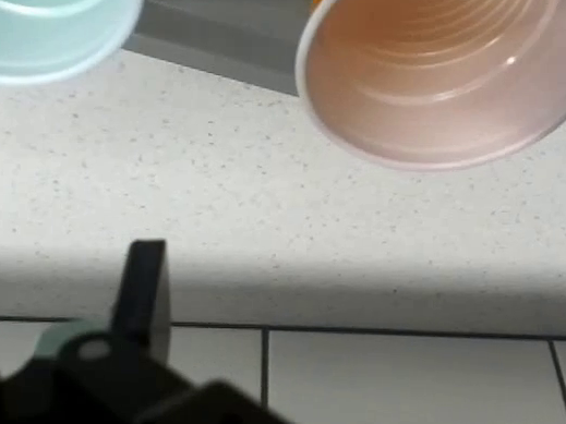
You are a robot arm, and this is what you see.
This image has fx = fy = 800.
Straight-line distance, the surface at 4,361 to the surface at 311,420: 8.5 inches.
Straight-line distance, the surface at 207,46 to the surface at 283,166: 4.1 inches.
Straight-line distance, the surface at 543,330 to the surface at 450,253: 4.6 inches.
